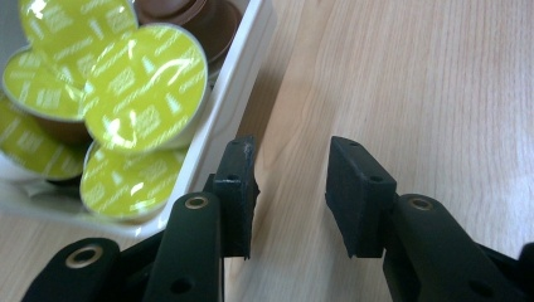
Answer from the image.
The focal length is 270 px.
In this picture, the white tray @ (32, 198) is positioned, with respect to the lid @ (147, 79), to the left.
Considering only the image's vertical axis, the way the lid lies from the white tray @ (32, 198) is up.
